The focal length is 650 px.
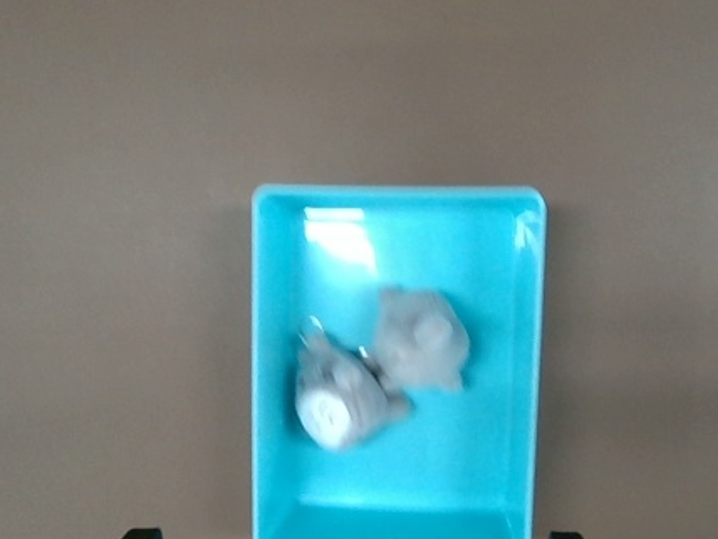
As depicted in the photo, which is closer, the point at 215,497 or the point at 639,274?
the point at 639,274

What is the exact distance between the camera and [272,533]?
585 mm

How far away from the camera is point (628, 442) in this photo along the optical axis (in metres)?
0.615

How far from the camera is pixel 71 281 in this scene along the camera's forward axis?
680mm

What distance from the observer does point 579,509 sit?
62.2 centimetres

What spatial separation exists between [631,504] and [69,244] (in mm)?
624

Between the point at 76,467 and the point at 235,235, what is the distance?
0.298 meters

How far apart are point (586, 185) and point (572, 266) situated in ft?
0.255

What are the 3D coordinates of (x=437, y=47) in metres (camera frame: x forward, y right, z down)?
(0.636, 0.075, -0.210)

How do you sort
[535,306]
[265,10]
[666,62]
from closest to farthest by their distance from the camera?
[535,306] → [666,62] → [265,10]

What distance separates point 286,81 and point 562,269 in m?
0.325

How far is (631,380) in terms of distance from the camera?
2.016 feet

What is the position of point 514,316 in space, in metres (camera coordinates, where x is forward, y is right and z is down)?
(0.628, 0.152, 0.046)

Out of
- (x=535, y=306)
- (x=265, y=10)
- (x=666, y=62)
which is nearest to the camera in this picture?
(x=535, y=306)

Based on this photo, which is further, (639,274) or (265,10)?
(265,10)

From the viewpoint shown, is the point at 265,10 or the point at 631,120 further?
the point at 265,10

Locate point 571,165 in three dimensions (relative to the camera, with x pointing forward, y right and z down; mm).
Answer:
(621, 203, -99)

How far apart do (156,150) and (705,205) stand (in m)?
0.536

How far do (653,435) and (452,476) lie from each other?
0.203m

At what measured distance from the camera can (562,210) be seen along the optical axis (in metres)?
0.622

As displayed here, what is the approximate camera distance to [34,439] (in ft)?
2.252

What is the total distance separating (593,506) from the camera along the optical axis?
620 millimetres

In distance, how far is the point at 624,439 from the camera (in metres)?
0.616
